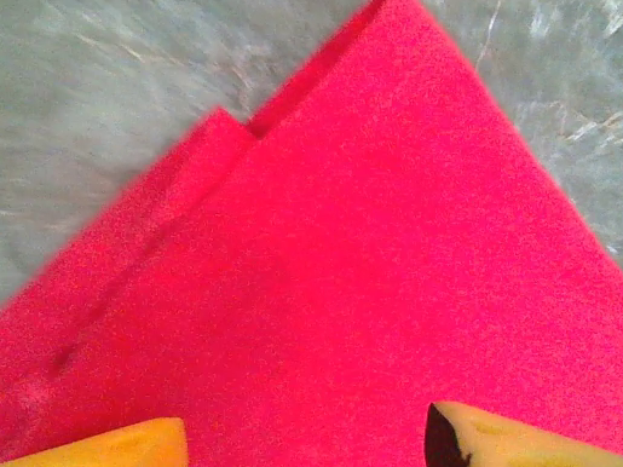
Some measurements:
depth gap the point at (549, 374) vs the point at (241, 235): 1.2 inches
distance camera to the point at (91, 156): 4.3 inches
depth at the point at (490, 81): 5.2 inches
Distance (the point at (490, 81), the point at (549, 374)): 3.5 inches
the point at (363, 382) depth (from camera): 5.0 inches
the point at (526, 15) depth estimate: 5.3 inches
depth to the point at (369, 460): 5.1 inches
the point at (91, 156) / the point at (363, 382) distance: 3.5 inches
